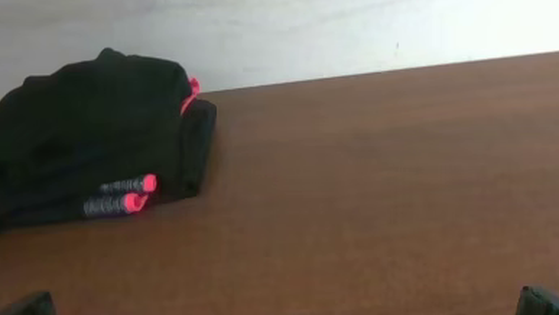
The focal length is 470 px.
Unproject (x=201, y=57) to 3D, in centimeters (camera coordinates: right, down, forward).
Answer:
(-10.0, -12.9, 60.5)

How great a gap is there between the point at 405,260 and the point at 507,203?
10.6 cm

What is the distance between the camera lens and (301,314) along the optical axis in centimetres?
30.5

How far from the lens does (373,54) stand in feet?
1.985

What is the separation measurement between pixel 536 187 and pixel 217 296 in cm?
27.1

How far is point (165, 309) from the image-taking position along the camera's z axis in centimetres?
32.2

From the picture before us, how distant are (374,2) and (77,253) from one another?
43.1cm

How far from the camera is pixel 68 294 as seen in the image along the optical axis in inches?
13.59

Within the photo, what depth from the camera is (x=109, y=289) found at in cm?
34.5

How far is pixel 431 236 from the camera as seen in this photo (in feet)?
1.145

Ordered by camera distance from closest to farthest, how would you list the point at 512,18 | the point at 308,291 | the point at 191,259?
the point at 308,291
the point at 191,259
the point at 512,18

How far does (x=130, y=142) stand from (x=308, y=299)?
21.2 cm

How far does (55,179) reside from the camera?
15.99 inches

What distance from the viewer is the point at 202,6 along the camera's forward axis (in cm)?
57.1

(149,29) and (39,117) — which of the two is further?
(149,29)

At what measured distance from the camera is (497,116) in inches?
19.08

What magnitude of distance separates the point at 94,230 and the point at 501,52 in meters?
0.532

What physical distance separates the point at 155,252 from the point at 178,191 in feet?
0.215

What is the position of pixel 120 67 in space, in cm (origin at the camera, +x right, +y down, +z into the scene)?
(-17.1, -9.7, 50.5)

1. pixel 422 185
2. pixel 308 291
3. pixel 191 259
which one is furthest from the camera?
pixel 422 185

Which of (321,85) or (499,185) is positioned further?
(321,85)

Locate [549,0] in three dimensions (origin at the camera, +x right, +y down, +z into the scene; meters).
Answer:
(0.336, -0.195, 0.569)

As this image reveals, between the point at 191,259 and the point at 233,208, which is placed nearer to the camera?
the point at 191,259
